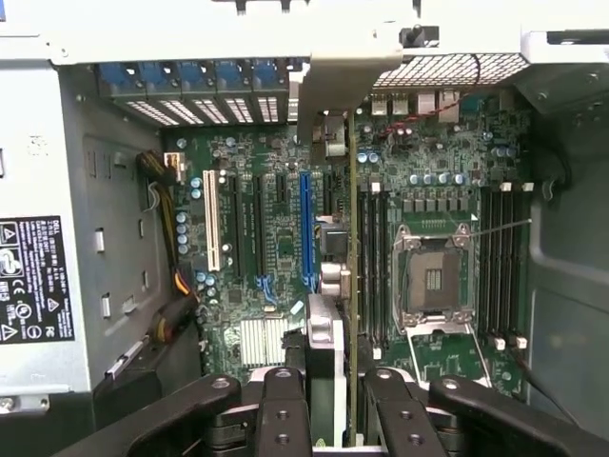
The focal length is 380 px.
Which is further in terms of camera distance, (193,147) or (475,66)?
(193,147)

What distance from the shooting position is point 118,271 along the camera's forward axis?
0.234m

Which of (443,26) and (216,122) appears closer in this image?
(443,26)

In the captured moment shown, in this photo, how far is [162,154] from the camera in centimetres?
32.1

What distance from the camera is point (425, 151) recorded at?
333mm

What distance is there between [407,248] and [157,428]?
0.286 m

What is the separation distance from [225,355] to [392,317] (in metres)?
0.158

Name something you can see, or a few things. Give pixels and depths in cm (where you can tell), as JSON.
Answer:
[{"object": "gpu", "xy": [334, 82]}, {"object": "motherboard", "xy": [285, 238], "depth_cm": 33.5}]

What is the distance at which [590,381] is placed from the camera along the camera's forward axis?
28.3 cm

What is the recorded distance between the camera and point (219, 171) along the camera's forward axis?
1.062ft

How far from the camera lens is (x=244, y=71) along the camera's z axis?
211 mm

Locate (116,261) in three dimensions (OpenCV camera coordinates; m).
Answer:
(-0.116, 0.018, 0.232)

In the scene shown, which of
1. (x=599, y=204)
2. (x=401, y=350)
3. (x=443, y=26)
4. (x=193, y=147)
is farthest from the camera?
(x=401, y=350)

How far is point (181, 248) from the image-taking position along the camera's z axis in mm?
324

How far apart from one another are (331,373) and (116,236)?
175 millimetres

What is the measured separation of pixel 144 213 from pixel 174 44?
0.142 meters

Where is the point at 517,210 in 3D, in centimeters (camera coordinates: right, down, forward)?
(19.4, -2.0, 33.8)

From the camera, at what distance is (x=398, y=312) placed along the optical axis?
346 mm
